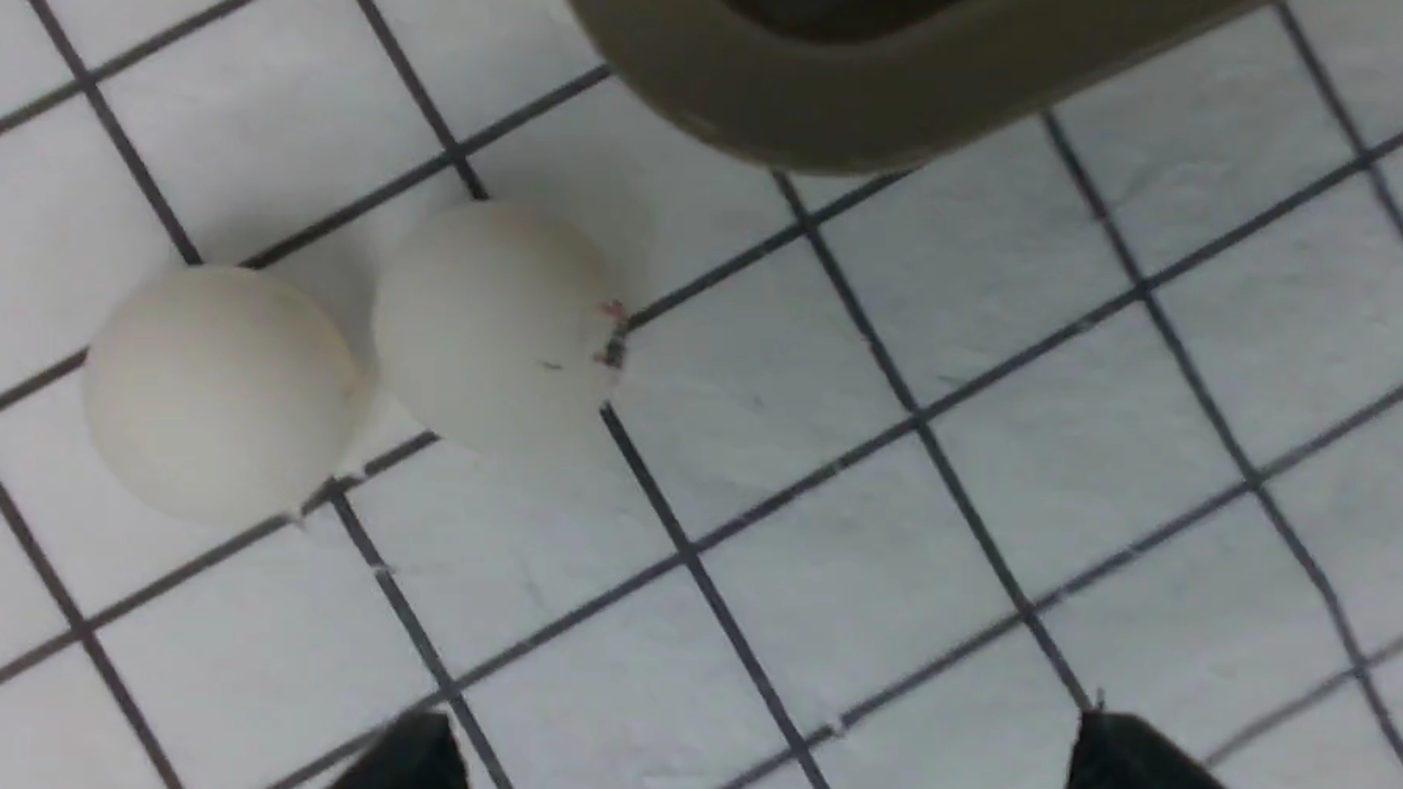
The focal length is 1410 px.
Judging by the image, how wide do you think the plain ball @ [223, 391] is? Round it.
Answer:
Around 4 centimetres.
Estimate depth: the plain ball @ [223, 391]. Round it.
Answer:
Around 24 centimetres.
